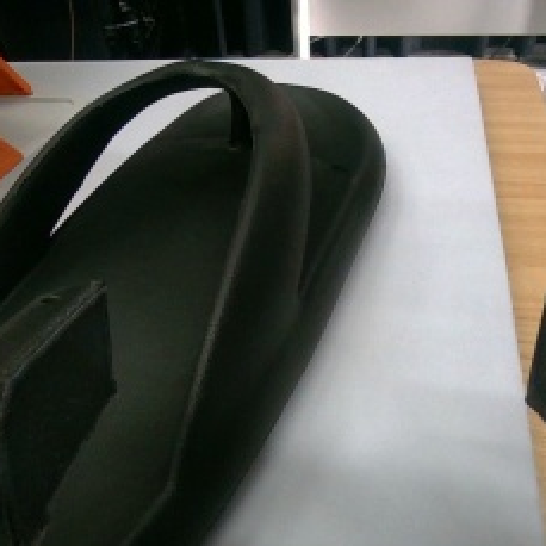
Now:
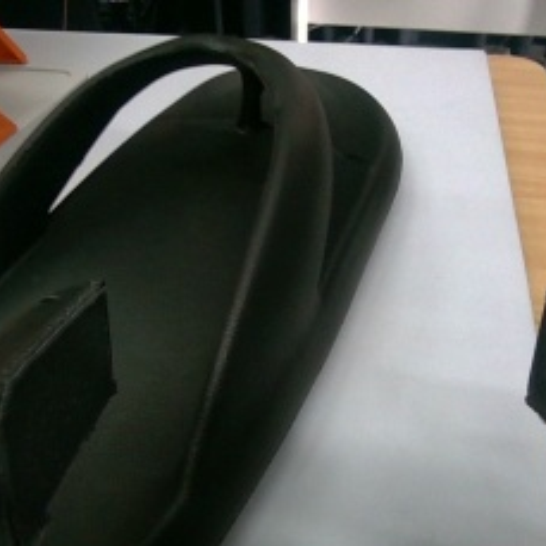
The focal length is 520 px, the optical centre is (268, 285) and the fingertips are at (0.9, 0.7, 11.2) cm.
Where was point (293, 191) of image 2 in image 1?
[270, 203]
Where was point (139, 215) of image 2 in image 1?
[135, 233]
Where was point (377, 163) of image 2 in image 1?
[360, 172]
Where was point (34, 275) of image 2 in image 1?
[38, 293]
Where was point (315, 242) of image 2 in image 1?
[294, 249]
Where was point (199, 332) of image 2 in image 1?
[188, 340]
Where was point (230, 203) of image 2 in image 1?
[220, 218]
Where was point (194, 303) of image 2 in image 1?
[185, 313]
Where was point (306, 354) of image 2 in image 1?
[288, 355]
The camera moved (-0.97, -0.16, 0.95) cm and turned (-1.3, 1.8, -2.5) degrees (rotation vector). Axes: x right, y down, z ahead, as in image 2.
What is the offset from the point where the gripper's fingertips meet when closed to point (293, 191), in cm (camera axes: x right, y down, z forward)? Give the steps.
Same point in image 1: (270, 203)
Lens distortion: small
Without the rotation = (270, 203) rotated by (1.3, -1.8, 2.5) degrees = (257, 191)
Parallax in x = 257 - 293 = -36 px
Pixels from centre = 257 - 268 = -11 px
Depth = (focal length * move right - pixels from centre * move ahead) / parallax = (520 * (-0.97) - (-11) * 0.95) / (-36) = (-504.4 - (-10.45)) / (-36) = -493.95 / (-36) = 13.7 cm
Right of the camera = (x - centre x) * depth / focal length = (293 - 268) * 13.7 / 520 = 0.7 cm
Down from the camera = (y - centre y) * depth / focal length = (191 - 285) * 13.7 / 520 = -2.5 cm
Offset = (right, down, depth) - fingertips = (0.7, -2.5, 13.7) - (0.9, 0.7, 11.2) = (-0.2, -3.2, 2.5) cm
Between the fingers? no
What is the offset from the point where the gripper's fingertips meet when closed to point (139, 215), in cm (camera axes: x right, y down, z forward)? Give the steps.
Same point in image 1: (135, 233)
Lens distortion: small
Without the rotation = (135, 233) rotated by (1.3, -1.8, 2.5) degrees = (120, 214)
Parallax in x = 120 - 139 = -19 px
Pixels from centre = 120 - 268 = -148 px
Depth = (focal length * move right - pixels from centre * move ahead) / parallax = (520 * (-0.97) - (-148) * 0.95) / (-19) = (-504.4 - (-140.6)) / (-19) = -363.8 / (-19) = 19.1 cm
Right of the camera = (x - centre x) * depth / focal length = (139 - 268) * 19.1 / 520 = -4.7 cm
Down from the camera = (y - centre y) * depth / focal length = (215 - 285) * 19.1 / 520 = -2.6 cm
Offset = (right, down, depth) - fingertips = (-4.7, -2.6, 19.1) - (0.9, 0.7, 11.2) = (-5.6, -3.3, 7.9) cm
Between the fingers? no
